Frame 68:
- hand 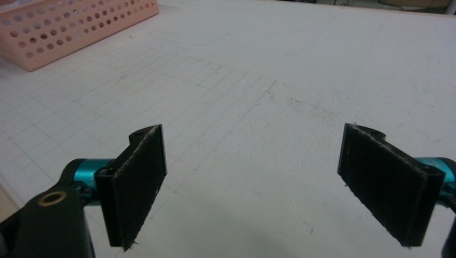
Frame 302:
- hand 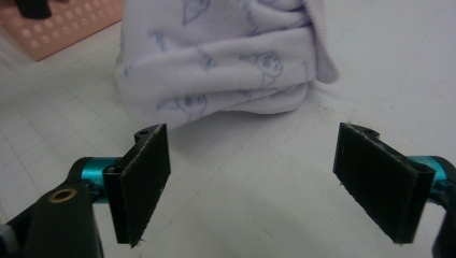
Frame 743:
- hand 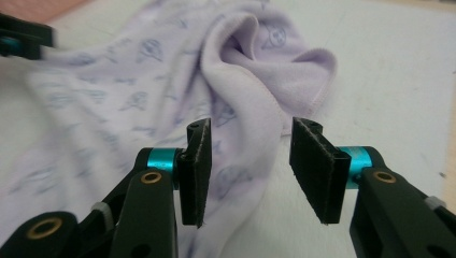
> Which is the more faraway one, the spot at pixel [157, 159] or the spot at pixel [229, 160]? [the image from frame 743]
spot at pixel [229, 160]
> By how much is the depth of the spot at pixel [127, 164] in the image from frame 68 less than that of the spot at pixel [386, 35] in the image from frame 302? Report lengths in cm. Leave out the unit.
18.2
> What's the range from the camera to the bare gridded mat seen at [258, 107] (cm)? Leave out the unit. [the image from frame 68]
23.4
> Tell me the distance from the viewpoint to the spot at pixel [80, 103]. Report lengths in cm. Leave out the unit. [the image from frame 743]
23.5
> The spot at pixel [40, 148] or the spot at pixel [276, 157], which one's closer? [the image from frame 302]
spot at pixel [276, 157]
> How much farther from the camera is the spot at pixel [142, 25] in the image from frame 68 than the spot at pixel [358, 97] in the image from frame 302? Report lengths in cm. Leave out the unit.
25.2
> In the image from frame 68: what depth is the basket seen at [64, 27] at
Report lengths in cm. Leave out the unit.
36.0
